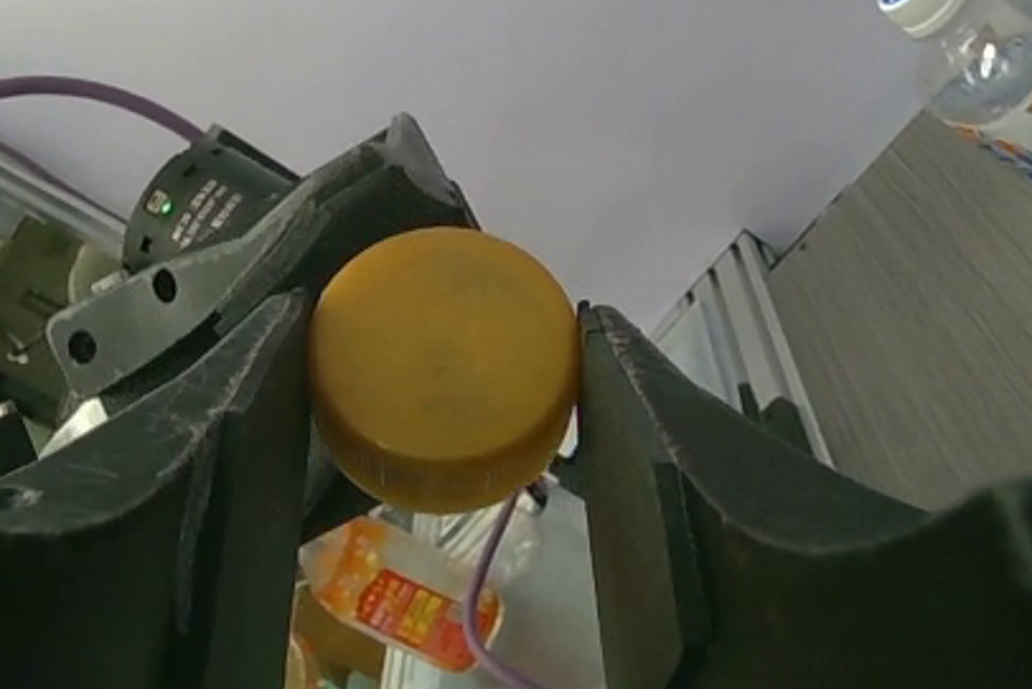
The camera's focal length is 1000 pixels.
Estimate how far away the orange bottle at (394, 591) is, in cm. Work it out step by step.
Physical size ~ 8.3 cm
Edges: (373, 637), (418, 541)
Size in pixels = sqrt((418 - 373)**2 + (637 - 541)**2) = 106 px
Distance from the camera = focal length * physical size / size in pixels = 1000 * 8.3 / 106 = 78.3 cm
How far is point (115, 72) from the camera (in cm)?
80.9
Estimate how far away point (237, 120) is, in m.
0.818
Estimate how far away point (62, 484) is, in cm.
7.5
